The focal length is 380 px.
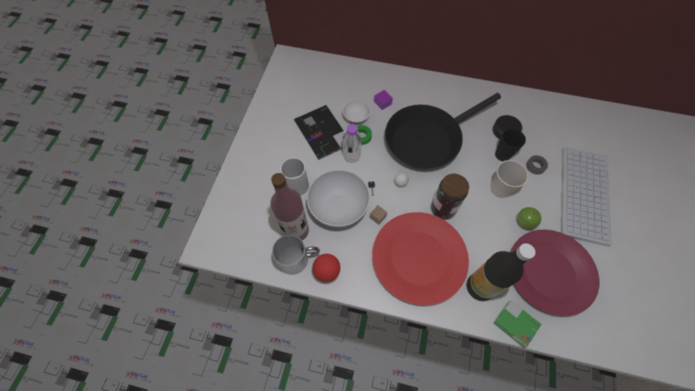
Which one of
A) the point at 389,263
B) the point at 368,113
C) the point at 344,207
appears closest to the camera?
the point at 389,263

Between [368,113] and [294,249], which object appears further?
[368,113]

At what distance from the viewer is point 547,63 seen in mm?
1223

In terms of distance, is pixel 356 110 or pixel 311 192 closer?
pixel 311 192

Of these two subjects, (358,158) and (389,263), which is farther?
(358,158)

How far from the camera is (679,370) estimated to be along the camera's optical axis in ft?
3.043

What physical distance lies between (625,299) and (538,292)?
22.6 cm

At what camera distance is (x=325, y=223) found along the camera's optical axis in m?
1.035

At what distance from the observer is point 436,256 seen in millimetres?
1055

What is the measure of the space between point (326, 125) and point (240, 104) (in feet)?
4.461

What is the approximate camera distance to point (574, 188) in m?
1.131

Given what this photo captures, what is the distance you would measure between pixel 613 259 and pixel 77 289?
7.385 ft

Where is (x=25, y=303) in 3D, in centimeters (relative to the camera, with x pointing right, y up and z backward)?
(-157.1, -52.8, -187.0)

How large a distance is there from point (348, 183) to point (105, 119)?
6.524ft

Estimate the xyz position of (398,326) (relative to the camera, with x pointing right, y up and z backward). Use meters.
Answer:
(0.240, -0.618, -1.812)

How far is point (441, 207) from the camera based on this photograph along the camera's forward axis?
104.7 centimetres

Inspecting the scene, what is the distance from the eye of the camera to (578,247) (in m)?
1.048

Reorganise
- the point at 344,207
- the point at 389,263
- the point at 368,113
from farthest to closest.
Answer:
the point at 368,113
the point at 344,207
the point at 389,263

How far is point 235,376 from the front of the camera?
5.642 ft

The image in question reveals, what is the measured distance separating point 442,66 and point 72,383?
205.6 centimetres

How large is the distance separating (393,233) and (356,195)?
0.521 ft

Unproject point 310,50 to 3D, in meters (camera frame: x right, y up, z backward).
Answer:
(-0.136, 0.533, -1.413)

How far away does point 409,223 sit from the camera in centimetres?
109.1
